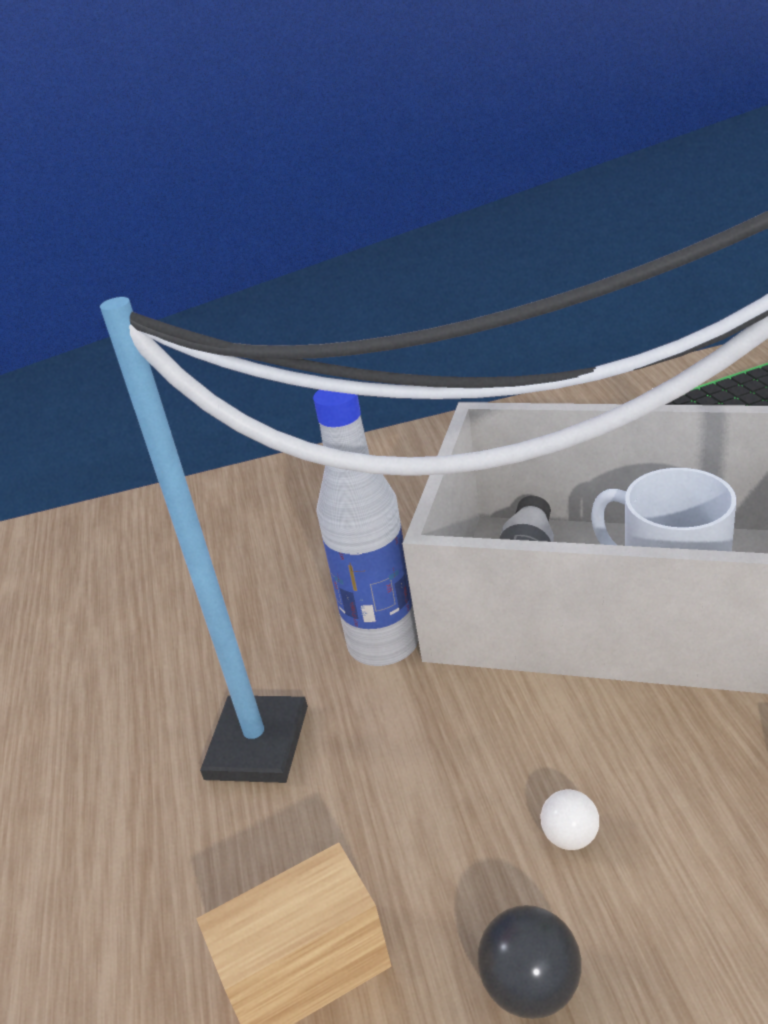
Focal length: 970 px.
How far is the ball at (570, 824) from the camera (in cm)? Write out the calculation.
True span ≈ 3.5 cm
Endpoints: (570, 790), (570, 849)
Span in pixels = 849 - 790 = 59 px
Depth = focal length × true span / span in pixels = 970 × 3.5 / 59 = 57.5 cm
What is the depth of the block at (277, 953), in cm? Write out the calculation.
True span ≈ 8.9 cm
Endpoints: (222, 983), (373, 902)
Span in pixels = √((373 - 222)² + (983 - 902)²) = 171 px
Depth = focal length × true span / span in pixels = 970 × 8.9 / 171 = 50.5 cm
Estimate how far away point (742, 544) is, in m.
0.828
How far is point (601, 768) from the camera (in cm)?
66.6
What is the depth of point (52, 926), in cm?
62.7
